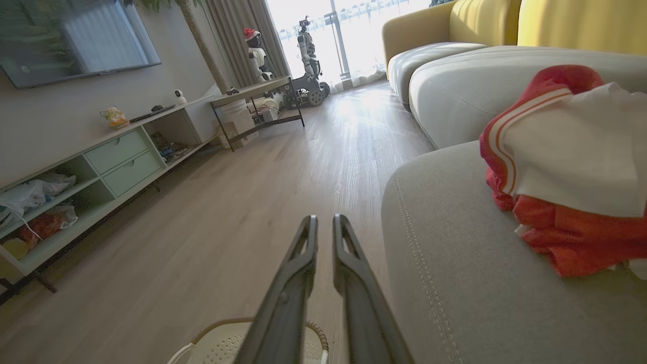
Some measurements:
- Guess how far pixel (456, 226) is from the lens. Measure in meters.
= 0.29
- how far is it pixel (112, 62) to pixel (233, 191)
Measure in meters.
= 1.40
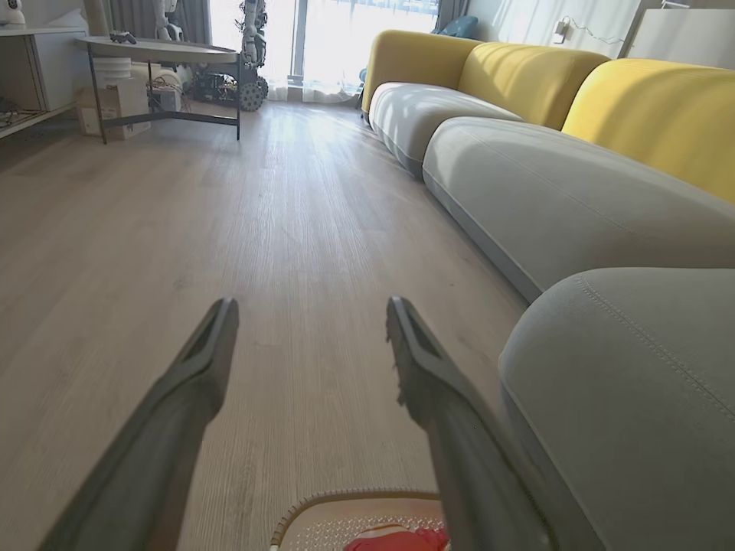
- Guess how far pixel (656, 83) is from the lens. Measure in meters.
= 1.30
- how far is it pixel (413, 201) to pixel (112, 66)
Measure in meters.
= 1.52
